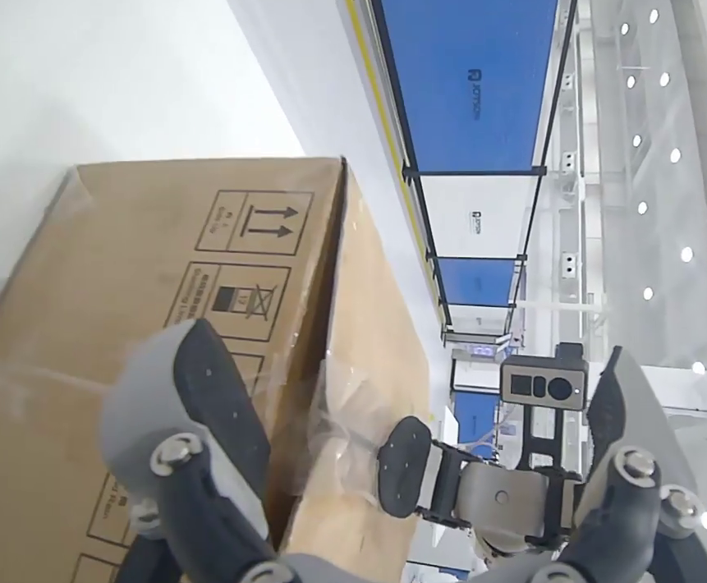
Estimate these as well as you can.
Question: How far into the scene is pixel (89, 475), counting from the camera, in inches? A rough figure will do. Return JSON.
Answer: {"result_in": 6}

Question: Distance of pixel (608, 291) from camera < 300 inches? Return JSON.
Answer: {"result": true}

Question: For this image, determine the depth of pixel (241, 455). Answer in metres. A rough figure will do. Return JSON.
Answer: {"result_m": 0.10}

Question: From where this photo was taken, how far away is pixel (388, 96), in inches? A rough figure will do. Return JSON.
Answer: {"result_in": 110}

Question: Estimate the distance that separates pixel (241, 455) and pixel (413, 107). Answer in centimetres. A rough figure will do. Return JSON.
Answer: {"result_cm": 305}

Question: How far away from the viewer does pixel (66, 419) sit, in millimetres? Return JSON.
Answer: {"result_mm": 166}

